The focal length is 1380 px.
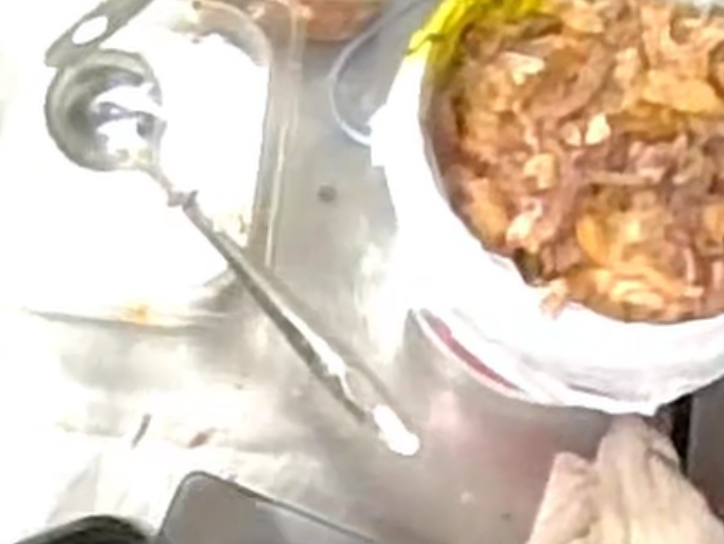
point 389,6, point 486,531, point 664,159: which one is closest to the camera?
point 664,159

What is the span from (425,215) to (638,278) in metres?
0.094

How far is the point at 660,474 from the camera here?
645 mm

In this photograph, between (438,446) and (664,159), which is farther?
(438,446)

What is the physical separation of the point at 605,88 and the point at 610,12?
4.7 cm

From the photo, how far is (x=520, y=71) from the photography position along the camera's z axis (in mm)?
619

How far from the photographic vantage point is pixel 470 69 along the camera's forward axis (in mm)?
634

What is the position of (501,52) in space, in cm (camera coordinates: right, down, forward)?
(6.2, -9.9, 62.8)

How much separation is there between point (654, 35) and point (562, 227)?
0.294 ft

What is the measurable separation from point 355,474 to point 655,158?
0.213m

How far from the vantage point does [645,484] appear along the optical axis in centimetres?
64.0

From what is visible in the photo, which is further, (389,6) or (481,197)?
(389,6)

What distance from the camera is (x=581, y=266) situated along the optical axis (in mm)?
597

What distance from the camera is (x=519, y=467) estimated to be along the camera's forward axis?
69.9 cm

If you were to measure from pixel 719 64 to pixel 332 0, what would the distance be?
0.782 feet

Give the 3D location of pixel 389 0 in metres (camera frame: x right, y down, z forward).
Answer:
(0.015, -0.149, 0.759)

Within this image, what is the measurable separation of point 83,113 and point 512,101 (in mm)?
210

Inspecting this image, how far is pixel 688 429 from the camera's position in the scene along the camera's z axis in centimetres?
70.8

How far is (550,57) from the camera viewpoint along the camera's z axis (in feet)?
2.041

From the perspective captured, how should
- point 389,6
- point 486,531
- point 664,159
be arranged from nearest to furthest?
point 664,159
point 486,531
point 389,6

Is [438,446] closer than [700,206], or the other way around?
[700,206]

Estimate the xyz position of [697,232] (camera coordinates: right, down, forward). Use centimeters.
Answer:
(13.8, -1.7, 59.0)

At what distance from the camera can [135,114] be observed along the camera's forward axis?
26.64 inches
